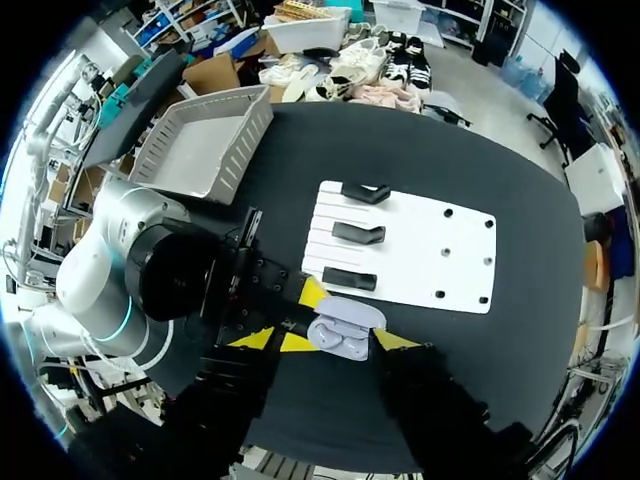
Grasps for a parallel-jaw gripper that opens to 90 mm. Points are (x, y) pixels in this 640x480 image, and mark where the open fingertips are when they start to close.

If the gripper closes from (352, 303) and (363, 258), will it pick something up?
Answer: Yes

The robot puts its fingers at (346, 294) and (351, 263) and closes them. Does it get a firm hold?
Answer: Yes

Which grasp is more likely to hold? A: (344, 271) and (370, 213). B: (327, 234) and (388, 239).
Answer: B

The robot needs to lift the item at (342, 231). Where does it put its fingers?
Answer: [[355, 251], [360, 221]]

